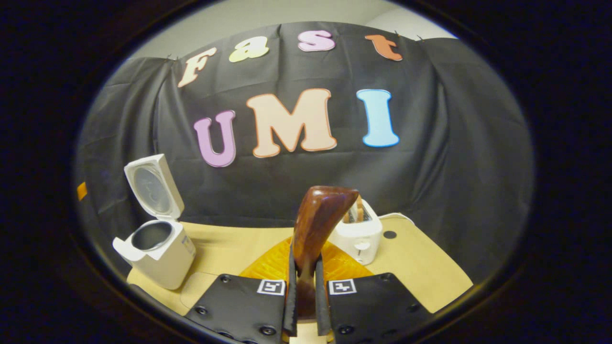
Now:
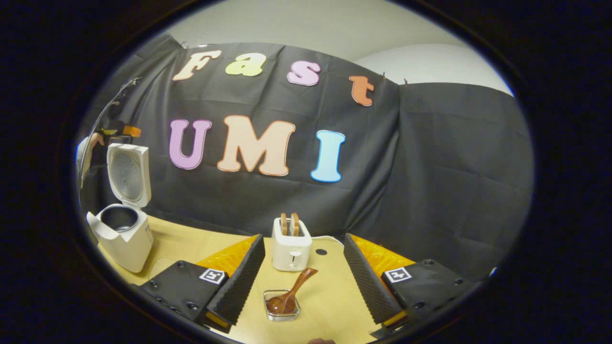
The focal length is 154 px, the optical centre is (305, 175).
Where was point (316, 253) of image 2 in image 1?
[385, 238]
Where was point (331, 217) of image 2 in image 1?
[397, 187]
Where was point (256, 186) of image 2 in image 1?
[303, 166]
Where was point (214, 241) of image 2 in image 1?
[265, 238]
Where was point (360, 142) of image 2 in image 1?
[407, 97]
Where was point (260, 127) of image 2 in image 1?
[289, 101]
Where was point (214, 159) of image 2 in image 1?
[249, 148]
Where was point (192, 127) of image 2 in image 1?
[216, 122]
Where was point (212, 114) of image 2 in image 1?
[232, 103]
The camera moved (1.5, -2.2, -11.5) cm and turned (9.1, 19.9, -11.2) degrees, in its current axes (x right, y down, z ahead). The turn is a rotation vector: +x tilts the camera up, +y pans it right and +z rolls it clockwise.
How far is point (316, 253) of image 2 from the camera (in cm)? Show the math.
Same point in image 1: (385, 238)
Lens distortion: too large to triangulate
Depth by eye ~ 58.9 cm
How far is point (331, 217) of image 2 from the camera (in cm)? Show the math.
Same point in image 1: (397, 187)
Lens distortion: too large to triangulate
Depth by eye ~ 79.7 cm
